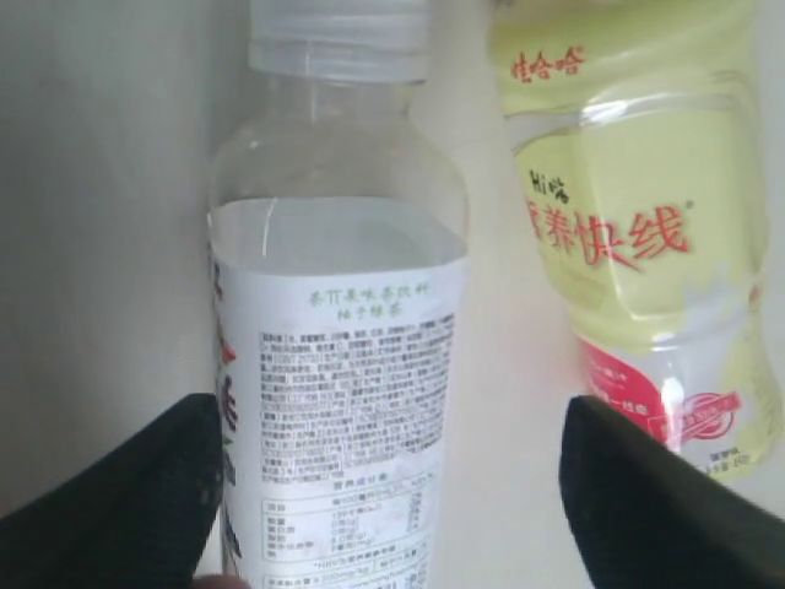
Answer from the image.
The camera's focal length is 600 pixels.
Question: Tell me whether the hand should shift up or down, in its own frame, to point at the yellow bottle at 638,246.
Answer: Move the gripper up.

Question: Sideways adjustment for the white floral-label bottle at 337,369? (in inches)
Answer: About 0.4 in to the left.

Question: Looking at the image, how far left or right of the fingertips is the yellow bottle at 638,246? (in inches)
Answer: It comes to 2.6 in to the right.

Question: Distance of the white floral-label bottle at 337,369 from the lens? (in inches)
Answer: I'd say 5.3 in.

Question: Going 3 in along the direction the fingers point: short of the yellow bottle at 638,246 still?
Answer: No.

